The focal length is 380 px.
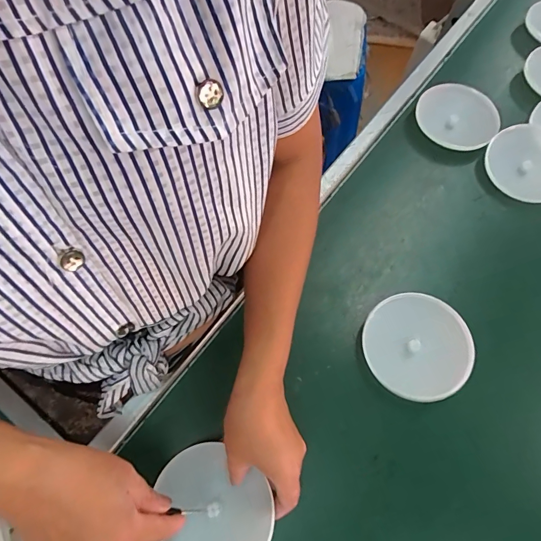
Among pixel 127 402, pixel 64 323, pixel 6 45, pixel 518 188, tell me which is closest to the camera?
pixel 6 45

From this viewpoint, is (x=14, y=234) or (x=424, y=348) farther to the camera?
(x=424, y=348)

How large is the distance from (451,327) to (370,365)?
0.101 meters

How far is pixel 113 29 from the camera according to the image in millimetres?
145

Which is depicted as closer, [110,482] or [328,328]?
[110,482]

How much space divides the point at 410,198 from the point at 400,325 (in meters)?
0.183

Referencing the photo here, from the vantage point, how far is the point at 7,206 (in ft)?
0.544

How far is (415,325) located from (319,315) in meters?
0.107

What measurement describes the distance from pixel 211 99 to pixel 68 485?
25.1 centimetres

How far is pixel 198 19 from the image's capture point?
0.159 m

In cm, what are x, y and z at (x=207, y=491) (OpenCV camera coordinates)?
(-5.9, 21.3, 35.8)

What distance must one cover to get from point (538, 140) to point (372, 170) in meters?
0.242

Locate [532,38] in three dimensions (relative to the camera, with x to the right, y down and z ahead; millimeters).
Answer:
(412, -363, 612)

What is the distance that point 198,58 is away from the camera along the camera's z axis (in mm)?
164

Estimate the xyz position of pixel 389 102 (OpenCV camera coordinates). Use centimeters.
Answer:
(17.5, -24.2, 56.3)

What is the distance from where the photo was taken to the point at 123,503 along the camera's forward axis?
0.254m

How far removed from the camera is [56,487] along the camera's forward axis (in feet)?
0.789

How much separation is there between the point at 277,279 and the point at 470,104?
0.439m

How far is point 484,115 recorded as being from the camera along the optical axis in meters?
0.542

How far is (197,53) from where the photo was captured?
0.164m

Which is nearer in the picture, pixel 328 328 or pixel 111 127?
pixel 111 127

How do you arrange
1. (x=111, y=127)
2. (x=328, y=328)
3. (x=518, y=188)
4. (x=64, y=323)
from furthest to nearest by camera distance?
(x=518, y=188) → (x=328, y=328) → (x=64, y=323) → (x=111, y=127)

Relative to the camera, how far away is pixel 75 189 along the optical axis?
0.171m
